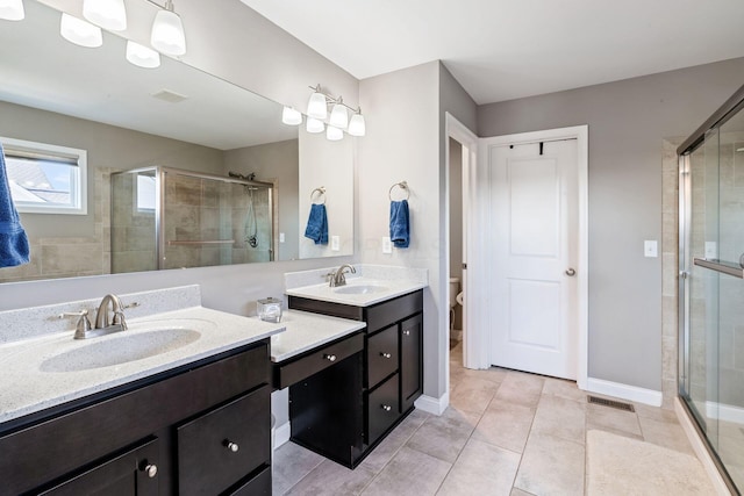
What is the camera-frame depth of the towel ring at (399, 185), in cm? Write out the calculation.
Edge pixels: (387, 192), (409, 192)
Physical span across the view ~ 15.0 cm
Span in the image = 409 - 387 = 22 px
Focal length ~ 350 px
Depth = focal length * physical span / span in the image = 350 * 15.0 / 22 = 238.6 cm
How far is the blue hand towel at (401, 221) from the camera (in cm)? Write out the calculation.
Edge pixels: (399, 200), (399, 248)
Physical span across the view ~ 32.2 cm
Span in the image = 248 - 200 = 48 px
Depth = focal length * physical span / span in the image = 350 * 32.2 / 48 = 234.8 cm
